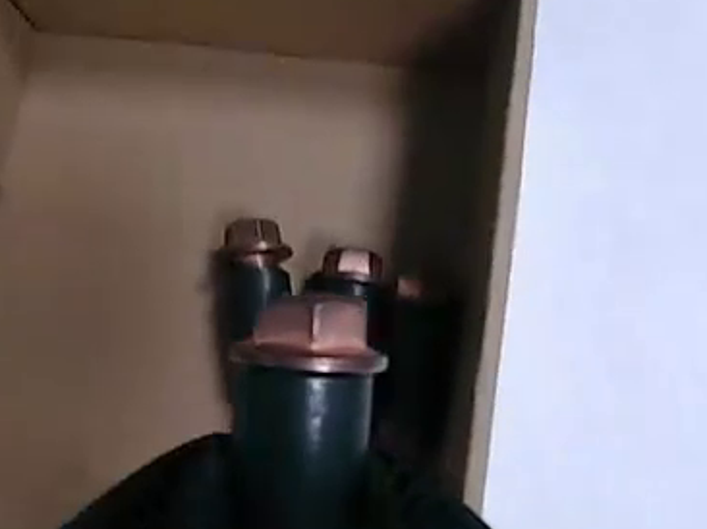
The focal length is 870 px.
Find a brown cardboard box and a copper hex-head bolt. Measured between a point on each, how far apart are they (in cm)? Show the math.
Brown cardboard box: at (114, 89), depth ≈ 26.7 cm
Copper hex-head bolt: at (252, 236), depth ≈ 23.4 cm
Difference in the image plane ≈ 6.6 cm
Depth difference = 26.7 - 23.4 = 3.3 cm
Total distance = √(difference in the image plane² + depth difference²) = √(6.6² + 3.3²) = 7.4 cm
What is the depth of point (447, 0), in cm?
22.5
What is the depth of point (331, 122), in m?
0.258
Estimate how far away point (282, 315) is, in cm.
12.9
